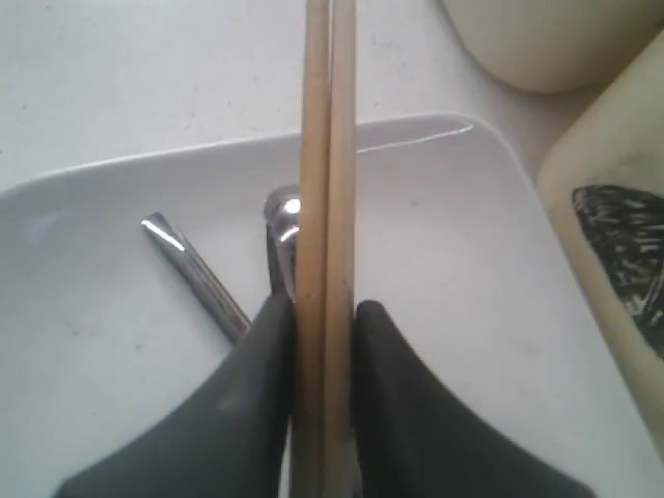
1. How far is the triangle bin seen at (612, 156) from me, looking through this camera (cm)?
19.5
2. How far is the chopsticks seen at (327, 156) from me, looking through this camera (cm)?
12.1
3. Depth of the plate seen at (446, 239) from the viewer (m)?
0.232
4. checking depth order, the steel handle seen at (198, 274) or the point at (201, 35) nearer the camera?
steel handle seen at (198, 274)
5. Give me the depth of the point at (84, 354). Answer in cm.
19.2
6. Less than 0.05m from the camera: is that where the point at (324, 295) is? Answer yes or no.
No
